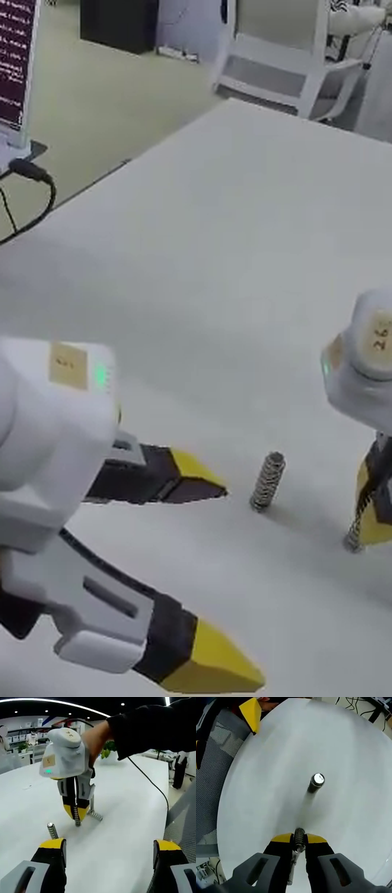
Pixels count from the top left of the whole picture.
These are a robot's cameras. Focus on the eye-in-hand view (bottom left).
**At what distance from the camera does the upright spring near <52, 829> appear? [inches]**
8

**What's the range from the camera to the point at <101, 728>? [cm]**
19

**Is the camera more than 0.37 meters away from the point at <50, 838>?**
No.

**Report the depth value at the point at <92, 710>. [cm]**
402

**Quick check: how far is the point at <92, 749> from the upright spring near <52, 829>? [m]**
0.17

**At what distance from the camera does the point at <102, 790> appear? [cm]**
46

